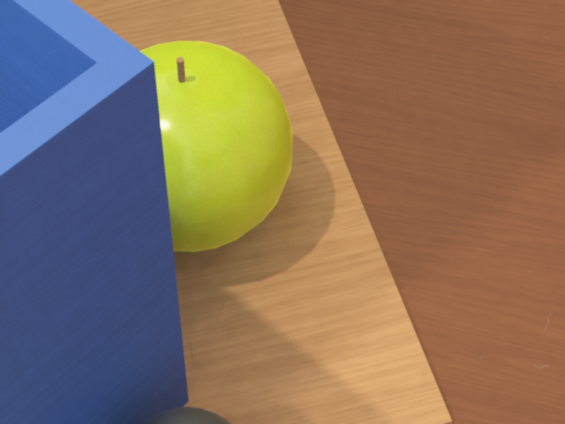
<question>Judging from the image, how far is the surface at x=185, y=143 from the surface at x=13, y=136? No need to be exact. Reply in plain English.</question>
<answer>In the real scene, the surface at x=185, y=143 and the surface at x=13, y=136 are separated by 6 inches, point to point.</answer>
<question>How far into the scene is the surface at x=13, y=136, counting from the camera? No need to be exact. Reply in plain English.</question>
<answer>The surface at x=13, y=136 is at a depth of 13 inches.</answer>
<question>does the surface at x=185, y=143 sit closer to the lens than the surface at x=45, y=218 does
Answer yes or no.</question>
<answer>no</answer>
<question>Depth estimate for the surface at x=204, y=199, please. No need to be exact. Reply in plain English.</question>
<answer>From the lens, the surface at x=204, y=199 is about 19 inches away.</answer>
